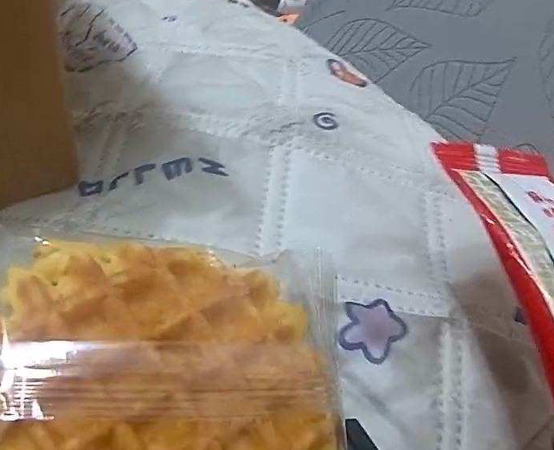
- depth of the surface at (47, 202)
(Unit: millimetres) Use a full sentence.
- Measured from the camera, the surface at (47, 202) is 151 millimetres away.
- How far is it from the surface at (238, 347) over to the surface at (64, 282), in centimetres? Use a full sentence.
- distance from the surface at (238, 347) to the surface at (64, 282) is roughly 3.7 centimetres
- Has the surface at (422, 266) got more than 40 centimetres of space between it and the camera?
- No
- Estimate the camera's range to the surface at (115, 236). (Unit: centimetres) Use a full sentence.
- In this image, the depth of the surface at (115, 236) is roughly 14.7 centimetres.
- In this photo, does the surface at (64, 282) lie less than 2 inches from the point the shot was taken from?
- No
